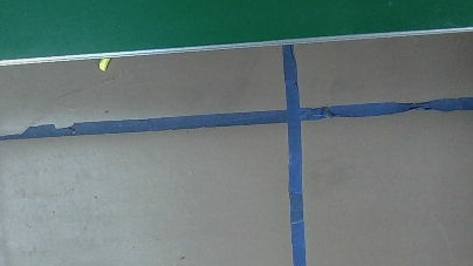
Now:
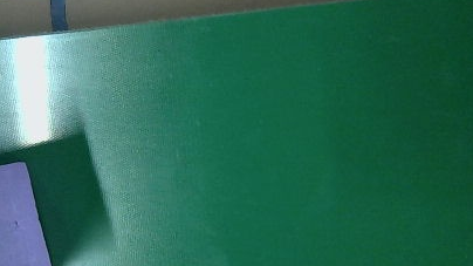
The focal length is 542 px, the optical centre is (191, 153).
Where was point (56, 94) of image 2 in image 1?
out of view
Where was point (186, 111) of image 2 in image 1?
out of view
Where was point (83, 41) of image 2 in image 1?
out of view
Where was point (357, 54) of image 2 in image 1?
out of view
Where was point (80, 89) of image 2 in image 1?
out of view
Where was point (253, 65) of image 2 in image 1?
out of view
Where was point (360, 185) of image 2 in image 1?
out of view
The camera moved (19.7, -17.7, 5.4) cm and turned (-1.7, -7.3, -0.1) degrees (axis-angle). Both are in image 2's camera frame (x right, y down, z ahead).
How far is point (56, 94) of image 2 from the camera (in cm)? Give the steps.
Same point in image 1: out of view, so can't triangulate
Estimated depth ≈ 25.8 cm
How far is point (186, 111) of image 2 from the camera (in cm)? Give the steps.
Same point in image 1: out of view, so can't triangulate
Estimated depth ≈ 24.6 cm
